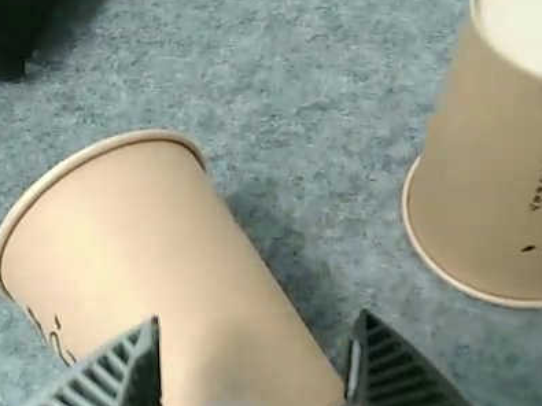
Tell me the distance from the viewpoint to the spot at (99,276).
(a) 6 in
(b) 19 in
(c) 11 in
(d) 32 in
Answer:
a
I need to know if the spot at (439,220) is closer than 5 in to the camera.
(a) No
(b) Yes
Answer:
a
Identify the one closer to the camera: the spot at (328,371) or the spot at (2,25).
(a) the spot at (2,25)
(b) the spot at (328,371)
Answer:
b
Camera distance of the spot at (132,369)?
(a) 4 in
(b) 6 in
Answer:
a
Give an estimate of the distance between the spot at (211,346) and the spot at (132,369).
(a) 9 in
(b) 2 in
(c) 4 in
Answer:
b
